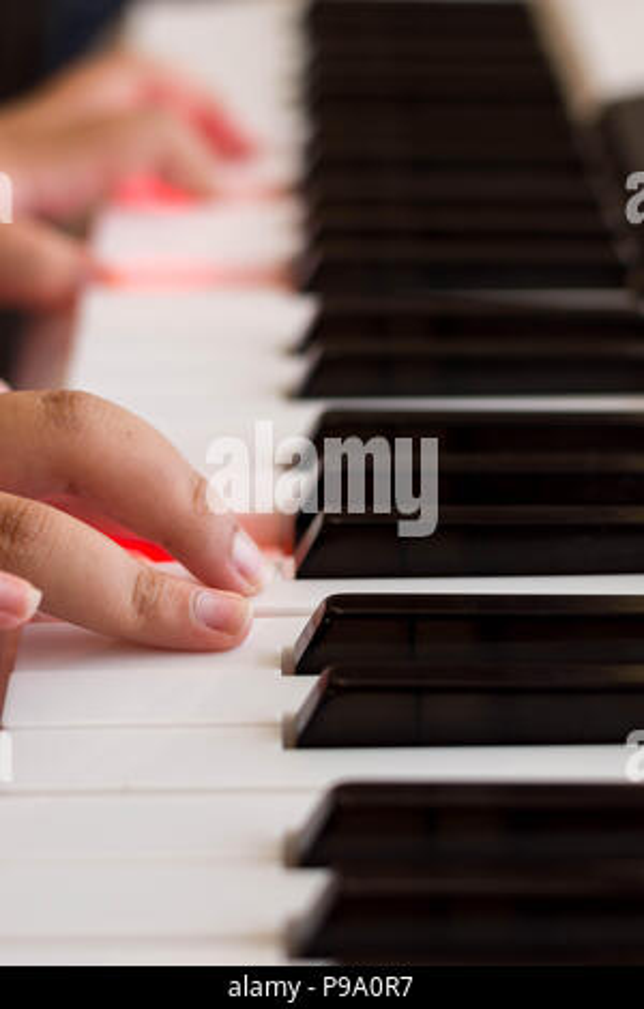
Q1. Please compare the point at (370, 567) and the black piano key at (460, 265) and say which is nearer to the camera.
A: the point at (370, 567)
B: the black piano key at (460, 265)
A1. A

Q2. How far away does the white piano key at (151, 681) sit from the point where this was shot?
A: 82.5 centimetres
B: 39.2 centimetres
A2. B

Q3. Work out how far the white piano key at (151, 681) is from the black piano key at (460, 265).
A: 16.6 centimetres
B: 10.0 centimetres
C: 27.5 centimetres
D: 45.6 centimetres
A3. A

Q4. Need the farther of the point at (597, 718) and the point at (241, 434) from the camera.
A: the point at (597, 718)
B: the point at (241, 434)
A4. B

Q5. How far does the point at (121, 834) lie from the point of view of this shot?
A: 36.2 centimetres
B: 54.1 centimetres
C: 120.9 centimetres
D: 80.8 centimetres
A5. A

Q6. Between the point at (370, 567) and the point at (121, 834), what's the distance?
A: 8.2 centimetres
B: 4.1 centimetres
A6. A

